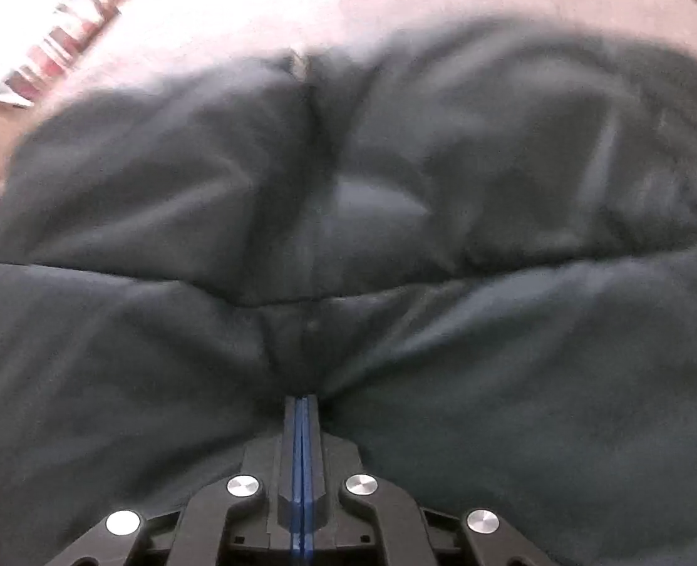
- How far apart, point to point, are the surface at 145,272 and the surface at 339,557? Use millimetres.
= 112
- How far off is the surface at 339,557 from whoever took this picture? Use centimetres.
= 6.5
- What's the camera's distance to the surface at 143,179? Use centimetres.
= 13.3
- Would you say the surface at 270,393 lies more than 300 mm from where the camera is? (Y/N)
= N
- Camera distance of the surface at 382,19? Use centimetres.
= 29.7
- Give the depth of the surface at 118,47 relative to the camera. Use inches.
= 19.1
